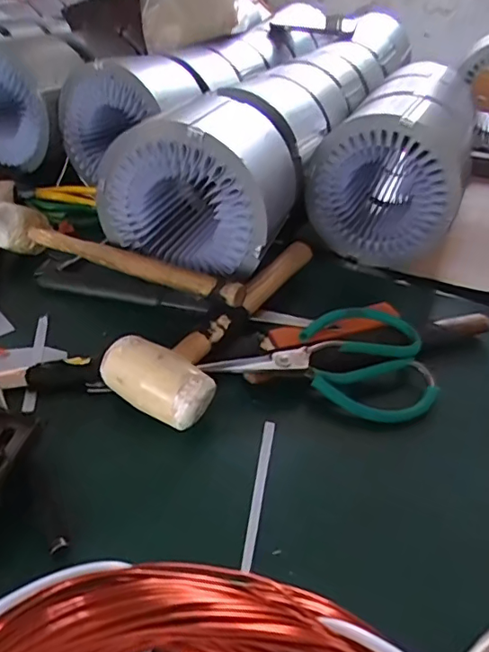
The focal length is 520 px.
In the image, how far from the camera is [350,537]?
0.376 meters

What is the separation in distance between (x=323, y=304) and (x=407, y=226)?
119 millimetres

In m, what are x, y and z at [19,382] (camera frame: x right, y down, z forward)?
(-0.165, 0.041, 0.380)

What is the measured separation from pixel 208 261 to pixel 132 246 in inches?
3.00

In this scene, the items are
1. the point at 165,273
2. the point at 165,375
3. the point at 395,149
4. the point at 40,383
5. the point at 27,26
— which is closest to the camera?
the point at 165,375

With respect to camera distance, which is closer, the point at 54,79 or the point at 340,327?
the point at 340,327

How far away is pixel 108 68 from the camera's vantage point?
23.11 inches

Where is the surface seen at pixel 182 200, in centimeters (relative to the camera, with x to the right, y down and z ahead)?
(-5.2, -10.4, 43.1)

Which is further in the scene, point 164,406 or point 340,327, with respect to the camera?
point 340,327

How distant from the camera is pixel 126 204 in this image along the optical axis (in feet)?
1.482

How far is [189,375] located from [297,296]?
254 mm

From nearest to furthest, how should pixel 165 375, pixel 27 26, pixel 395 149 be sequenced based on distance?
pixel 165 375
pixel 395 149
pixel 27 26

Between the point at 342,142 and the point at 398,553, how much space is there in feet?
1.229

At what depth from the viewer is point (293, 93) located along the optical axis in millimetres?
613

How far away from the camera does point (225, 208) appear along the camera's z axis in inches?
16.69

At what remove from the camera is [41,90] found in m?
0.618

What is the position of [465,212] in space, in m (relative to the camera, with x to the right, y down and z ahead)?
(0.305, -0.157, 0.718)

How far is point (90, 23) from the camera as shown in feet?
2.628

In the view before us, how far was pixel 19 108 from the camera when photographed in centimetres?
63.3

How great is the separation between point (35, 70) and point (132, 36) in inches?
11.24

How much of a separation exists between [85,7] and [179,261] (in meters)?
0.563

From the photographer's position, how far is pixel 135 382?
34.8cm

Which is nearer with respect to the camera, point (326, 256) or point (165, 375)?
point (165, 375)
